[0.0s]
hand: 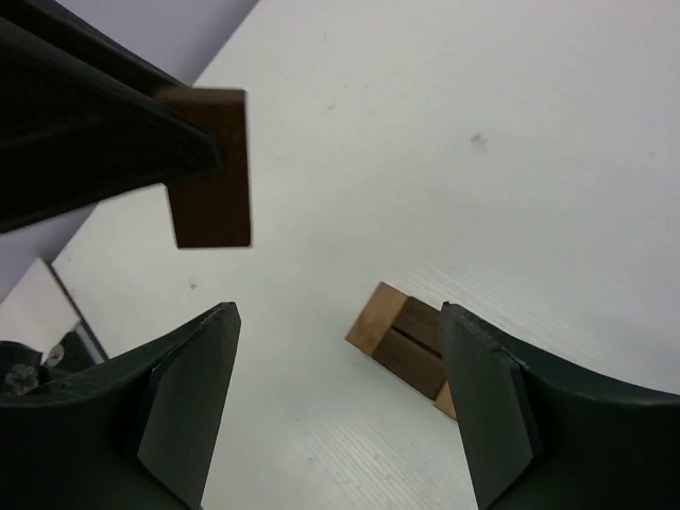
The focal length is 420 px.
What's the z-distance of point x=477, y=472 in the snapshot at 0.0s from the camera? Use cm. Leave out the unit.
10.7
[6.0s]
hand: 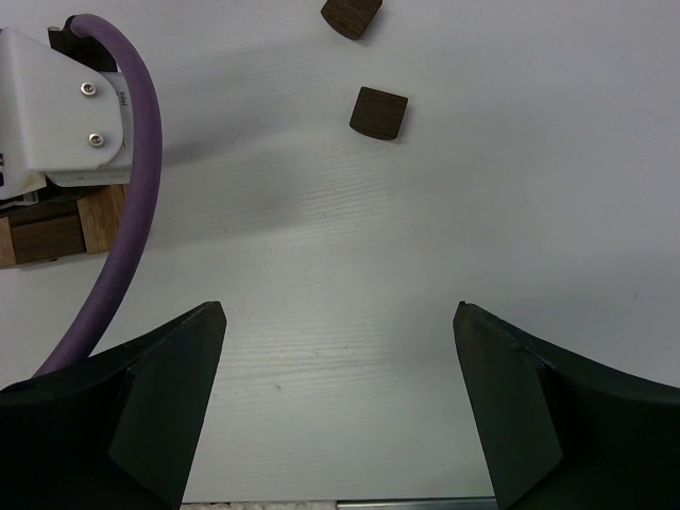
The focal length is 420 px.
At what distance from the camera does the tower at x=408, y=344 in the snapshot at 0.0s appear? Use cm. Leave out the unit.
33.1
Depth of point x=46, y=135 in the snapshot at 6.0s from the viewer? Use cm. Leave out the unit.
15.2
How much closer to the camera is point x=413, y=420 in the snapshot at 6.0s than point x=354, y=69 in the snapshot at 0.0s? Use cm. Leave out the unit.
20.8
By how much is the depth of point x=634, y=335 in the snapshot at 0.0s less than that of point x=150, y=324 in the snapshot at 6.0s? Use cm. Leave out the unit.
4.7
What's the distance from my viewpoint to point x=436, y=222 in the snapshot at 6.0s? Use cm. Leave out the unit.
30.8
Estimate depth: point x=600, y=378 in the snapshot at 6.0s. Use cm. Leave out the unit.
7.8
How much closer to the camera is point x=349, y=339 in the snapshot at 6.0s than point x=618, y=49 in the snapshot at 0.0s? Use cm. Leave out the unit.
6.3
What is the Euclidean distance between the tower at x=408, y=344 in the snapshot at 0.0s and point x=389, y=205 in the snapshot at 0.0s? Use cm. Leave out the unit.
15.2
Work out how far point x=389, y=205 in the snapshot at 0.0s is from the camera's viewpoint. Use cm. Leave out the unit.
42.4
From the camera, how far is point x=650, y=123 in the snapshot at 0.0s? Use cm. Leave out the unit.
34.4
